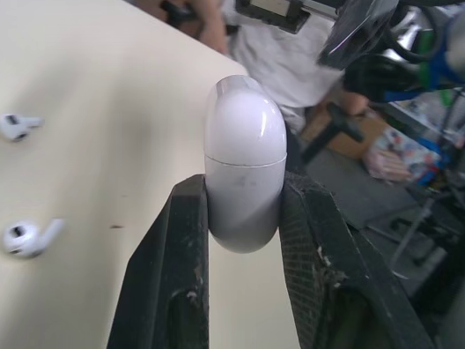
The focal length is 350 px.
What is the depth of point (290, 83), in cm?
104.9
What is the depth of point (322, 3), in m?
0.142
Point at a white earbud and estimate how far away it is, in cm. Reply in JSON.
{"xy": [23, 240], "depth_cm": 15.7}
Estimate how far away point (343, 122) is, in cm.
98.1
